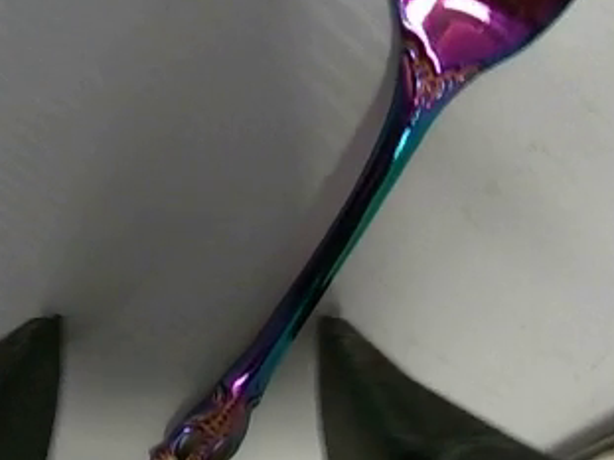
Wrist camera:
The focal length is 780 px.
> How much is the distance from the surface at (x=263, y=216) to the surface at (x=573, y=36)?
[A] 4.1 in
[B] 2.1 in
[B]
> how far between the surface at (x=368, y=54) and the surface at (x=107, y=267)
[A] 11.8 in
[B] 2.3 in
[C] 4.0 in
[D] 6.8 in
[B]
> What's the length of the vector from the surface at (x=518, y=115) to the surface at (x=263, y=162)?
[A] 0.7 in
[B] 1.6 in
[B]
